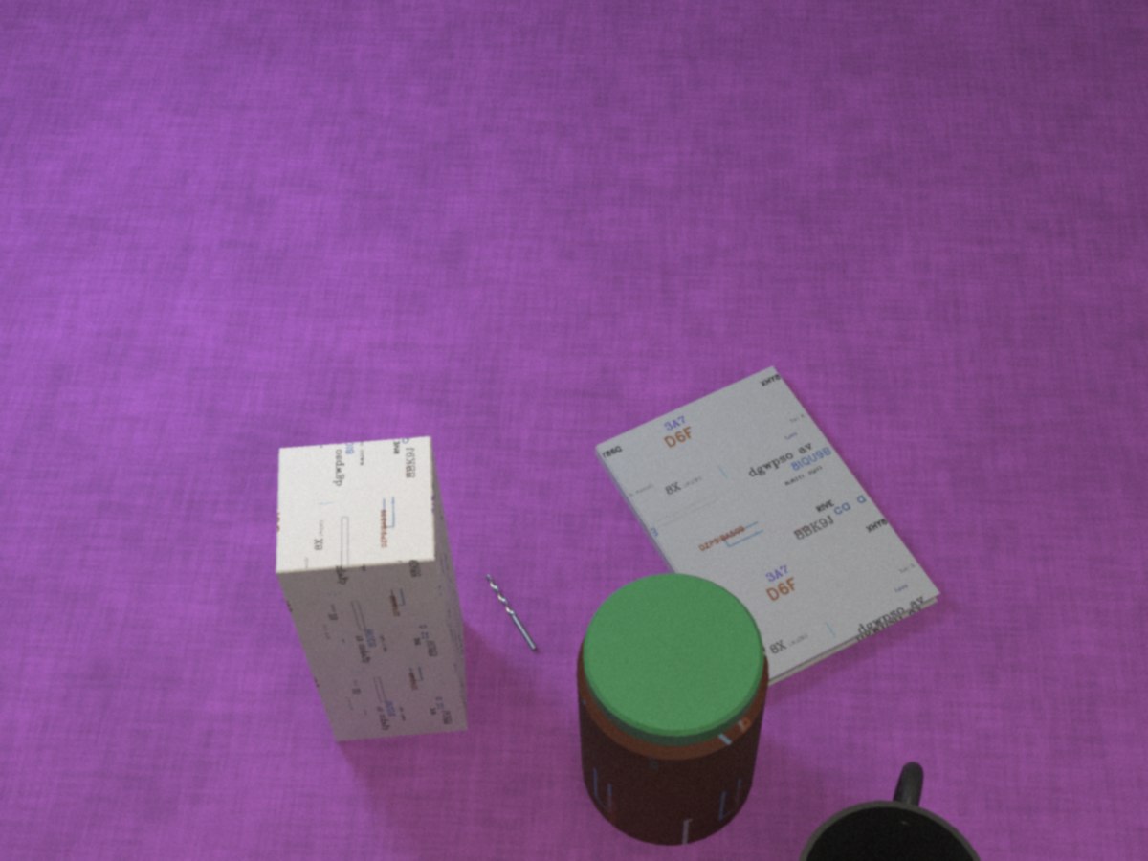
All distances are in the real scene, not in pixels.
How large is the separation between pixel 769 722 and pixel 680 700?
0.154m

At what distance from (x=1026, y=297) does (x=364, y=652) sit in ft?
1.606

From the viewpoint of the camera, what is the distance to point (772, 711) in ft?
2.909

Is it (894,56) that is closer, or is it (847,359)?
(847,359)

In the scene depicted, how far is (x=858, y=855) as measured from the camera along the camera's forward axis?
2.639 ft

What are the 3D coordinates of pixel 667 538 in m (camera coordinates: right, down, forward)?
(0.053, 0.061, 0.937)

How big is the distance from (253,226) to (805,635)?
456mm

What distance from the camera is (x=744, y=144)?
3.667ft

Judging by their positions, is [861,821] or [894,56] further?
[894,56]

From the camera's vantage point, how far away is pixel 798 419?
0.980 m

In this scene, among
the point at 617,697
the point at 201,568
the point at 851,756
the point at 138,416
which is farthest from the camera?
the point at 138,416

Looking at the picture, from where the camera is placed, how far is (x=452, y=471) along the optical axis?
978mm

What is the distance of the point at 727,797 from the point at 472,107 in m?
0.541

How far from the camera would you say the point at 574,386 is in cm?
101.0

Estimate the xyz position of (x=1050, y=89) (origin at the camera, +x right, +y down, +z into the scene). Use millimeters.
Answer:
(327, -234, 1139)

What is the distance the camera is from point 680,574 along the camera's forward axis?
0.781 m

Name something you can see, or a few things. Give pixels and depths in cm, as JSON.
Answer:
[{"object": "box", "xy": [373, 585], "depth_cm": 74.8}, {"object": "jar", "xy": [671, 707], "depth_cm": 74.3}]

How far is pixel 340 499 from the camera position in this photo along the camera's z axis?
752 mm
